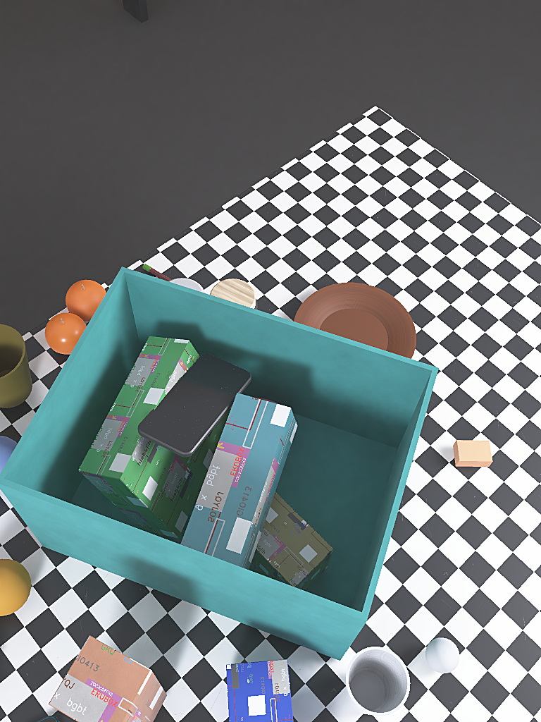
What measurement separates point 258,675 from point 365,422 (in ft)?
1.17

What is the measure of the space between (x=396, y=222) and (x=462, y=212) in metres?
0.12

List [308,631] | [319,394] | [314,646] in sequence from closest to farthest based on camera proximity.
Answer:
[308,631], [314,646], [319,394]

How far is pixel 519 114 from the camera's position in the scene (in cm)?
240.2

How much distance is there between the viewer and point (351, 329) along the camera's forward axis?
1.15 meters

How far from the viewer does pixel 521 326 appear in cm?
116.9

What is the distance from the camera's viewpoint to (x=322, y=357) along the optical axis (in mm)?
925

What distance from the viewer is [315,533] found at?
2.955ft

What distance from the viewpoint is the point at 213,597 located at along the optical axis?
2.846ft

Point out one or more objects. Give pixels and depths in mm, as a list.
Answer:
- ball [442, 655]: 880 mm
- phone [194, 405]: 892 mm

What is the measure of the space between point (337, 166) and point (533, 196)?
111.8 cm

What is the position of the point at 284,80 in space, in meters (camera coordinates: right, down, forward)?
(0.047, -0.910, 2.447)

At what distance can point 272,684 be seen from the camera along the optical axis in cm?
82.3

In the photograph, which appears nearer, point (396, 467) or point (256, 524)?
point (256, 524)

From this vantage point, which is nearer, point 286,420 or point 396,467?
point 286,420

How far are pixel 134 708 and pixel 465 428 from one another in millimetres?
588

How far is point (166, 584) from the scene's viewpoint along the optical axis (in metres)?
0.90

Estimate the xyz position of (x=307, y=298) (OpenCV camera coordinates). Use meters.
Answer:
(0.057, -0.096, 1.160)
